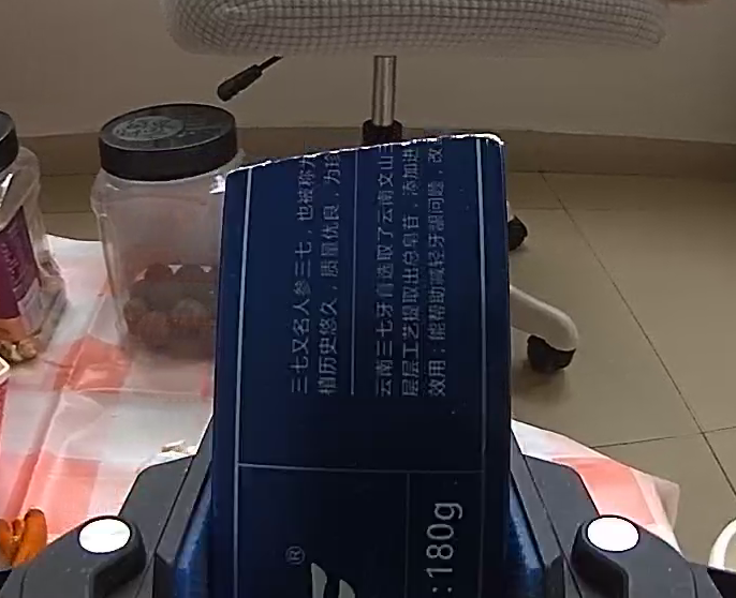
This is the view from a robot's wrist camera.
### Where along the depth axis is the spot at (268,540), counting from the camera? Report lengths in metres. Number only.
0.087

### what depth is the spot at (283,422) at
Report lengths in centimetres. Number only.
9.0

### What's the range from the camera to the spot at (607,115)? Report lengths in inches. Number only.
52.2

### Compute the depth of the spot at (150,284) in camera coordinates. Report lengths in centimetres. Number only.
43.4

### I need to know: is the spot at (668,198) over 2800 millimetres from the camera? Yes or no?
no

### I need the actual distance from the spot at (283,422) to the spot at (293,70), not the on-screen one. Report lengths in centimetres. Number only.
124.4

